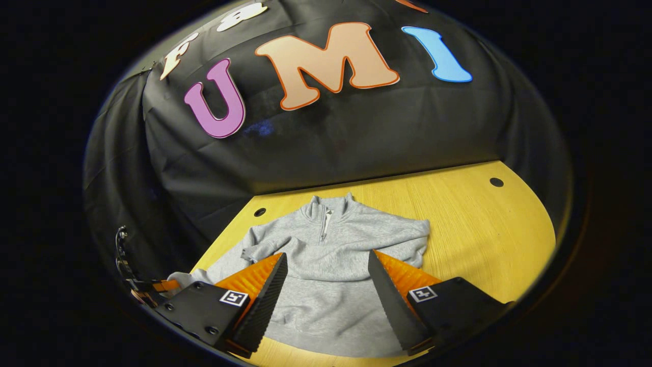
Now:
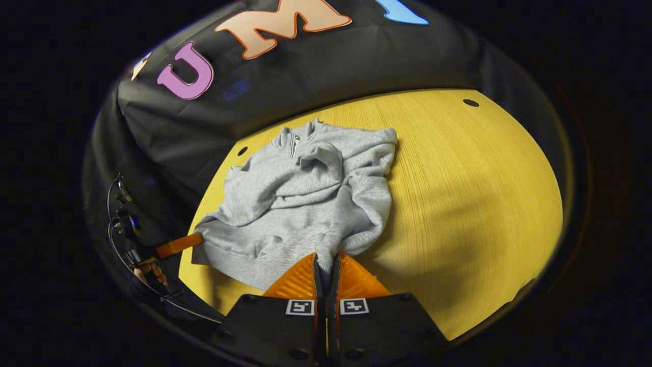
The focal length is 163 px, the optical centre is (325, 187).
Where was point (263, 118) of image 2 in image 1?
[289, 181]
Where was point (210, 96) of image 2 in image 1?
[236, 141]
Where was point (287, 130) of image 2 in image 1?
[317, 201]
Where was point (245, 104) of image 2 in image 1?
[273, 163]
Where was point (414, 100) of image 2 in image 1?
[443, 182]
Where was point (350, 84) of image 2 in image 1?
[384, 163]
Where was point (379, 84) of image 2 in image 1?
[412, 164]
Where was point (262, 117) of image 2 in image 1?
[287, 180]
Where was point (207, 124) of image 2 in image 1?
[228, 171]
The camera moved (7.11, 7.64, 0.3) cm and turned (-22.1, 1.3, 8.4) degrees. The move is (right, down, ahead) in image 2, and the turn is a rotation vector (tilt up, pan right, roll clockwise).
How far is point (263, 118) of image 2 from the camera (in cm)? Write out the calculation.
In image 1: (289, 181)
Lens distortion: too large to triangulate
Depth by eye: about 55.4 cm
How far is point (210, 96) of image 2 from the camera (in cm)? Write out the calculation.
In image 1: (236, 141)
Lens distortion: too large to triangulate
Depth by eye: about 40.2 cm
